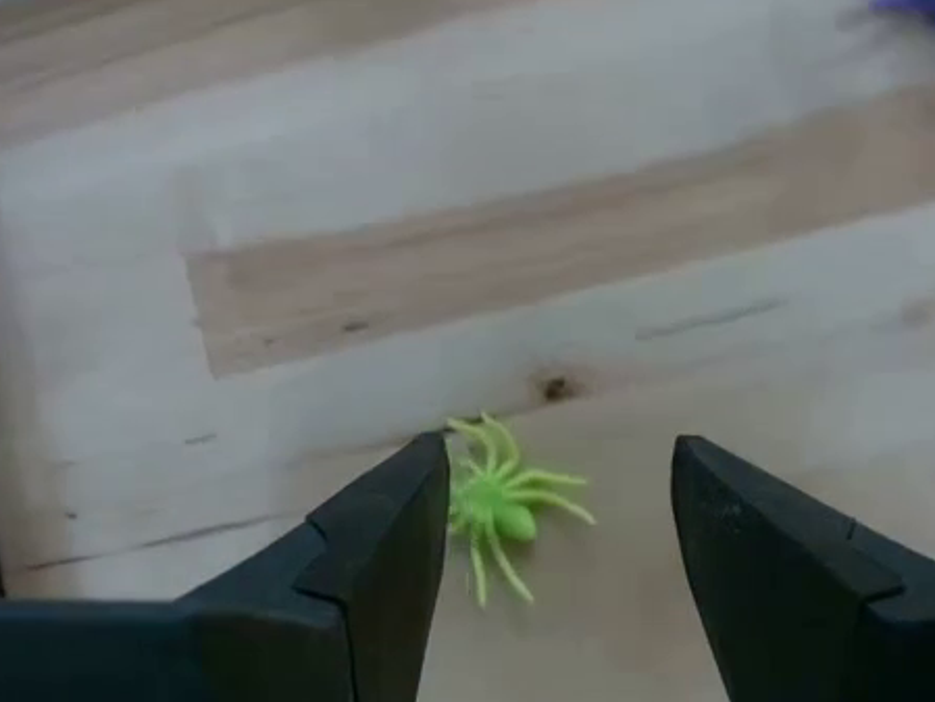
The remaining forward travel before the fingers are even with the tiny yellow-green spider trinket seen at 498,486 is 1.4 cm.
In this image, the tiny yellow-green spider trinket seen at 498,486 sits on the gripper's left.
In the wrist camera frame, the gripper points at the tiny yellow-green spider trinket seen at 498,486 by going down.
